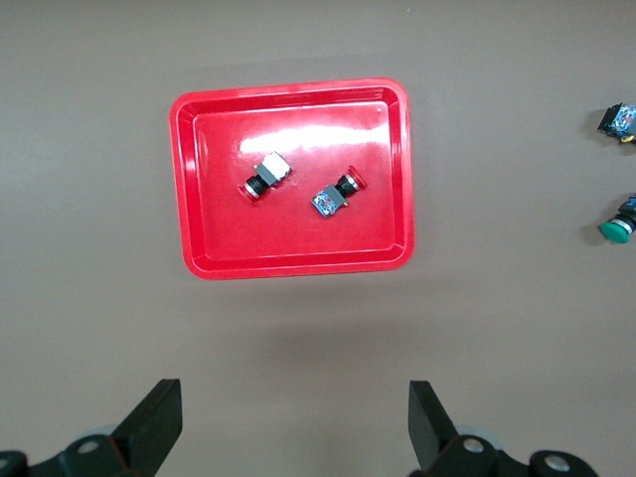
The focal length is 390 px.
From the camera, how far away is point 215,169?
0.568 m

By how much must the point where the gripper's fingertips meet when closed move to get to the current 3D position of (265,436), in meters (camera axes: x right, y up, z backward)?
(-0.078, -0.249, -0.450)

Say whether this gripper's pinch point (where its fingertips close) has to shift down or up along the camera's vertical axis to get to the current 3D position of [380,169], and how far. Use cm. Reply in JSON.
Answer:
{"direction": "up", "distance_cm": 16.9}

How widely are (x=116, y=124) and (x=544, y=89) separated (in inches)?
24.40

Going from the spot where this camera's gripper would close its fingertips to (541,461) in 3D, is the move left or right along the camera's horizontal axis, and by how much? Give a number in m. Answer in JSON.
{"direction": "right", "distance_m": 0.066}

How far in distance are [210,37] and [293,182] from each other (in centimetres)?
23.8

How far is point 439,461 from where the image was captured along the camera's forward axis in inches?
3.88

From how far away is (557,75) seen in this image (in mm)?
536

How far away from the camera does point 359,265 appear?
21.43 inches

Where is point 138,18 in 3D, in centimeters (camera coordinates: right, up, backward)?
(-26.2, 32.3, -54.8)

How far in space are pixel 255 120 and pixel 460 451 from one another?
52.9cm

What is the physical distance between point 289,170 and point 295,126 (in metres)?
0.071

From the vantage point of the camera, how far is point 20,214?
587mm

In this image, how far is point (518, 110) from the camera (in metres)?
0.543

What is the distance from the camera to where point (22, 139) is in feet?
1.882

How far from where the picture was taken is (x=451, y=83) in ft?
1.781

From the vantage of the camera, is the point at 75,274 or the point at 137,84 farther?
the point at 75,274

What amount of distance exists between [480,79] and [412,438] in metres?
0.535

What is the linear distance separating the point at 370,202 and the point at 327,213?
0.071m

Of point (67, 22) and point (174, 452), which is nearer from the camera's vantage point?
point (67, 22)

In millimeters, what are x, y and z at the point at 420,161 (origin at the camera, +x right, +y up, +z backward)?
(144, 118, -557)

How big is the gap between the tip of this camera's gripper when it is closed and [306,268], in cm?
38.6

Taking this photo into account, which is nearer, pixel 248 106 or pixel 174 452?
pixel 248 106

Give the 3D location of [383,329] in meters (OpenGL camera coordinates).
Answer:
(0.094, -0.132, -0.587)

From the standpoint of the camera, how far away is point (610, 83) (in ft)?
1.755
